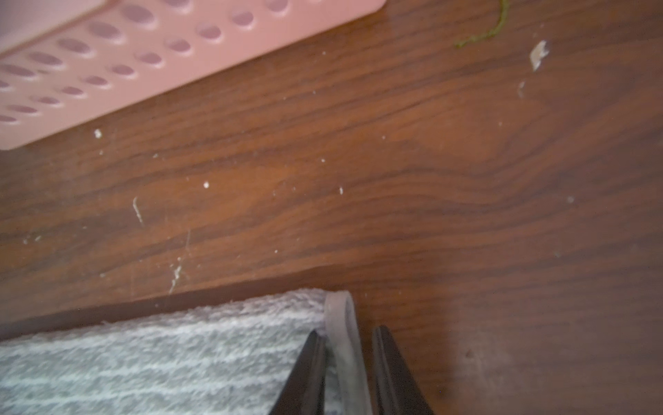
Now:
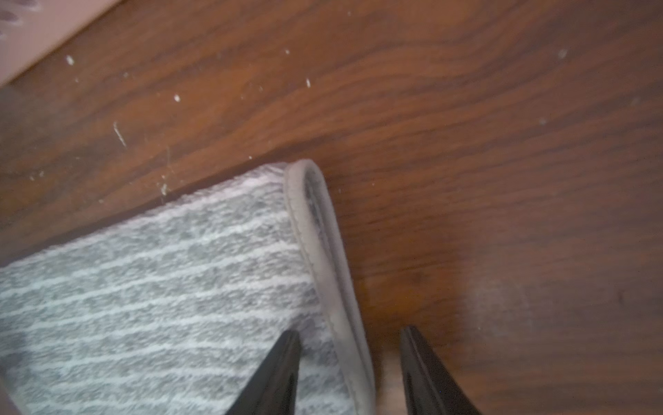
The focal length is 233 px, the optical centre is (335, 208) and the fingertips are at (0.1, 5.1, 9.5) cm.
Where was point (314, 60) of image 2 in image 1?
[348, 172]
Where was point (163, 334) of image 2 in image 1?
out of view
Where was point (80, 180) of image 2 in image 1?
[82, 251]
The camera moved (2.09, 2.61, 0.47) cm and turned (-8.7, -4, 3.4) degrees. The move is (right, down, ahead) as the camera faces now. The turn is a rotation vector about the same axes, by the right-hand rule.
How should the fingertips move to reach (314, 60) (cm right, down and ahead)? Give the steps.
Same point in image 1: (348, 172)
Lens distortion: small, but non-square pixels can throw off triangulation
Estimated depth ~ 9.8 cm
Right of the camera ~ -0.9 cm
Down from the camera ~ -5.8 cm
From the fingertips = (right, down, depth) - fingertips = (-0.9, -5.8, 9.8) - (0.1, 5.1, 9.5) = (-1.0, -10.9, 0.3) cm
If I closed now, would that point be between the fingertips? no
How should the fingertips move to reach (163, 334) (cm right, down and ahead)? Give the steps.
Same point in image 1: out of view, so can't triangulate
Estimated depth ~ 11.7 cm
Right of the camera ~ -8.7 cm
Down from the camera ~ 5.9 cm
From the fingertips = (right, down, depth) - fingertips = (-8.7, 5.9, 11.7) - (0.1, 5.1, 9.5) = (-8.8, 0.8, 2.2) cm
If I closed now, would that point be between the fingertips? no
